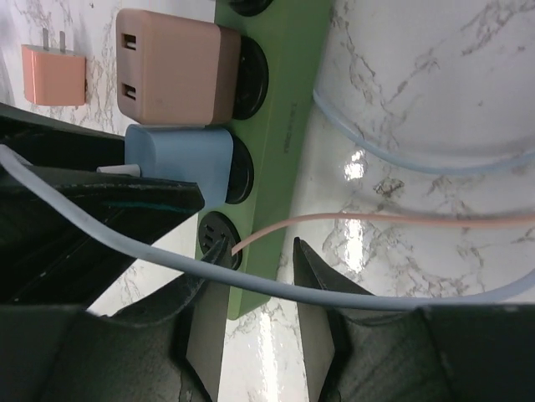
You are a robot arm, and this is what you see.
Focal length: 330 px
Would a robot that picked up the loose orange adapter and carried it to the blue plug need to move it farther from the camera or closer to the camera?
=> Closer.
In this image, would the loose orange adapter be right or left of the blue plug?
=> Left.
With respect to the picture, does the loose orange adapter head down or up to reach the blue plug?
=> Down.
